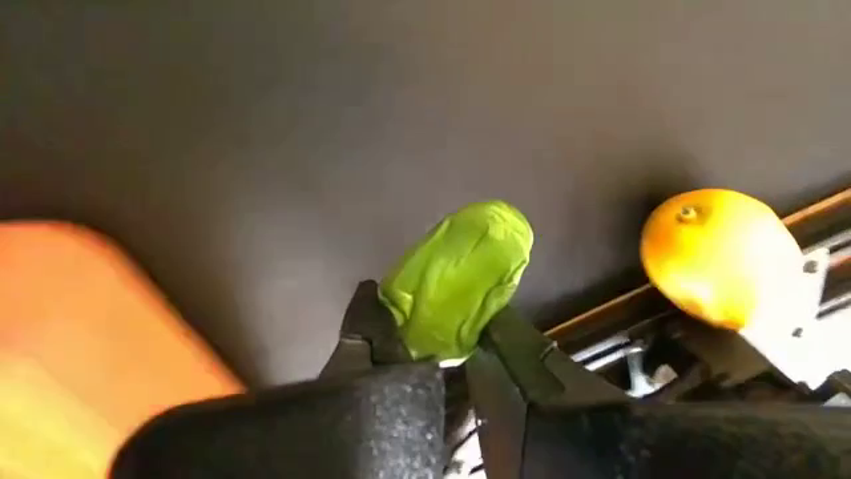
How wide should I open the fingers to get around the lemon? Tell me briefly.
Around 6.1 cm across.
